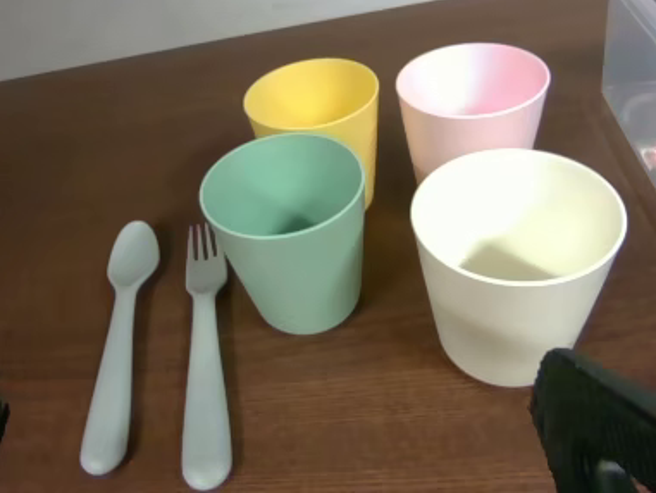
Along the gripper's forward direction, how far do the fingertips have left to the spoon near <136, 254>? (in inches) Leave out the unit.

9.0

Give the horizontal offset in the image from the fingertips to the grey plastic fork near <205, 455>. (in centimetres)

left by 2.9

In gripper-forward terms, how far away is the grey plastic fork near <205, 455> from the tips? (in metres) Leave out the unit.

0.096

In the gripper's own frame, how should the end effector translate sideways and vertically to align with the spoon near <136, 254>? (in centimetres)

left by 8.7; down by 12.5

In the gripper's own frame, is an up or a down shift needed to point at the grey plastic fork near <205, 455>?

down

